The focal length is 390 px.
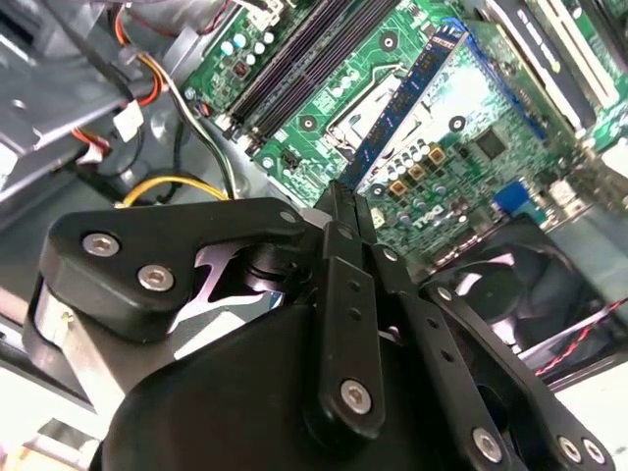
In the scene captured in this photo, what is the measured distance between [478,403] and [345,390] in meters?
0.031

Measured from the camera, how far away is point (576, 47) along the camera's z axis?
0.781 feet

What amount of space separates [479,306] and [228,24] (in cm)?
24.1

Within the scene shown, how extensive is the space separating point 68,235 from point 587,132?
9.47 inches

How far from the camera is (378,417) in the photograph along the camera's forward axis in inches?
2.51

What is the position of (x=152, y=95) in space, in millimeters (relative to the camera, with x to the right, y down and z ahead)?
(-103, -88, 248)

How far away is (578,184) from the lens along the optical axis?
0.272 metres

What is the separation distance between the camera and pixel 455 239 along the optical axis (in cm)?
32.7

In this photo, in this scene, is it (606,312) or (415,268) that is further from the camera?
(415,268)

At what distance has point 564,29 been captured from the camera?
0.766ft

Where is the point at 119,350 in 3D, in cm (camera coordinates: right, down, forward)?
(-3.6, 2.2, 7.1)

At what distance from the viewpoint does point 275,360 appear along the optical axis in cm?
7.4

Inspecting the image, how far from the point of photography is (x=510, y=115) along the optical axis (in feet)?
0.893

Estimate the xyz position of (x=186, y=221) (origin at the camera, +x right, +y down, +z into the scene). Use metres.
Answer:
(-0.030, -0.003, 0.094)

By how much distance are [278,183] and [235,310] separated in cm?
14.4

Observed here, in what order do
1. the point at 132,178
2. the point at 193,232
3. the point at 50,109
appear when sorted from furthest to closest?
the point at 132,178, the point at 50,109, the point at 193,232

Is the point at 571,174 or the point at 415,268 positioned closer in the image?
the point at 571,174

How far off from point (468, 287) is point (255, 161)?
0.588 ft

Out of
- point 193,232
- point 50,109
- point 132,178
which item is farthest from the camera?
point 132,178

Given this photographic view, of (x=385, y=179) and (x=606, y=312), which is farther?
(x=385, y=179)

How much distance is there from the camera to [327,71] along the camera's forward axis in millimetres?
259

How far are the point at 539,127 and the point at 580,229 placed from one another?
0.253 ft

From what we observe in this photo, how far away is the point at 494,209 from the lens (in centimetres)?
30.7
